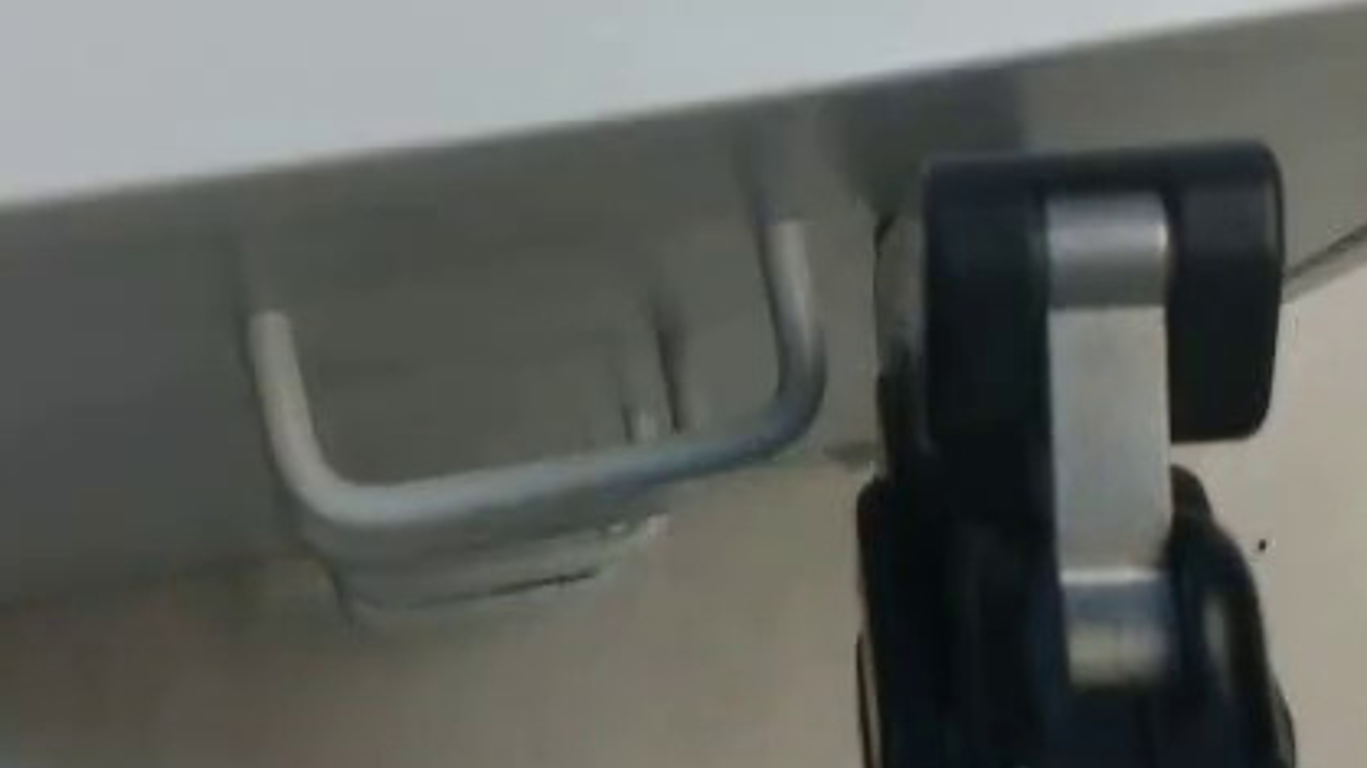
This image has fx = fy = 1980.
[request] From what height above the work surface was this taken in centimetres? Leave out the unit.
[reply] 53.0
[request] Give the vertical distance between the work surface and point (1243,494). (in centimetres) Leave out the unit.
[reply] 0.0
